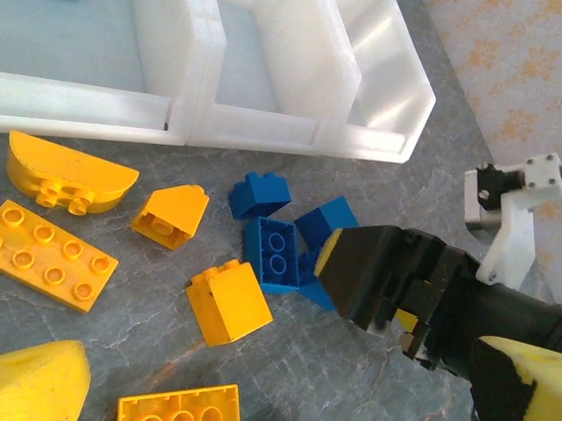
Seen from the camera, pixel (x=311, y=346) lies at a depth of 281 millimeters.
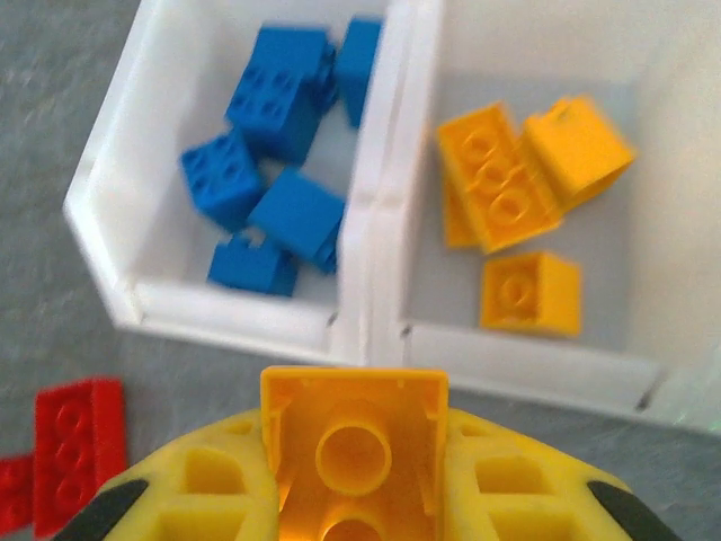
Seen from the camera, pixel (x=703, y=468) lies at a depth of 183 millimeters.
